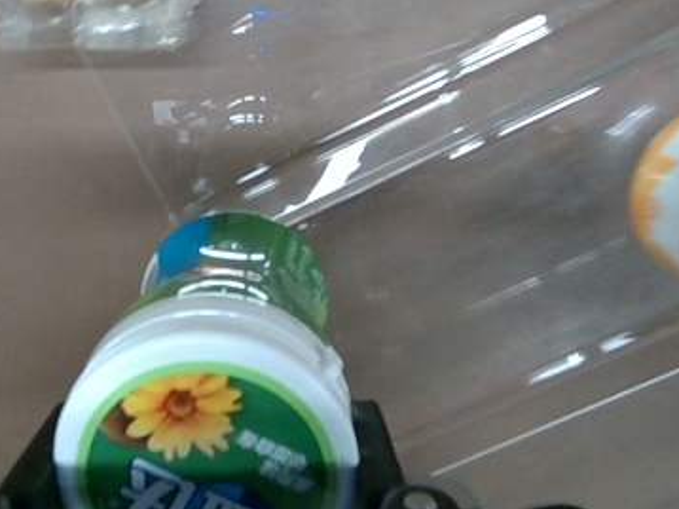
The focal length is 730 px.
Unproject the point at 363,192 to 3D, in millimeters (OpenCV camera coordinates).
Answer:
(9, -25, 293)

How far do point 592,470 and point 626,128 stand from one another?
14.9cm

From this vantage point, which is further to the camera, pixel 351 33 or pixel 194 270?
pixel 351 33

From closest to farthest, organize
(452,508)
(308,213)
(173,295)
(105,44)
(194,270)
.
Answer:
(452,508) < (173,295) < (194,270) < (105,44) < (308,213)

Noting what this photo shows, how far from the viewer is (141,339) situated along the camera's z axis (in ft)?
0.41

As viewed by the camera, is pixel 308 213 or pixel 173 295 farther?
pixel 308 213

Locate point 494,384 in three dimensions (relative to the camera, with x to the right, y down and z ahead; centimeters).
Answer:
(6.4, 5.4, 32.2)

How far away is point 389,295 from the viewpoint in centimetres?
30.7

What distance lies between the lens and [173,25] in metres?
0.23

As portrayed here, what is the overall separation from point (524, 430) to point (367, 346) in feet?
0.26

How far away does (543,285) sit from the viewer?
0.31 m

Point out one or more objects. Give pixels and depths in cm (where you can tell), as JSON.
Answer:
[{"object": "clear acrylic rack", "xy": [562, 200]}, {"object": "gum", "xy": [209, 454], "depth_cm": 12.7}]

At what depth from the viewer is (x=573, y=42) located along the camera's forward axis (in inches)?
11.03

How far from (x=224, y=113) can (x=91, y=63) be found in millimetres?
55

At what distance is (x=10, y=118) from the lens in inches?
10.88

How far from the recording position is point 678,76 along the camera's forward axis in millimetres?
287

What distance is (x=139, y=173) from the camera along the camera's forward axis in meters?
0.29

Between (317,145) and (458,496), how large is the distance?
0.550 ft
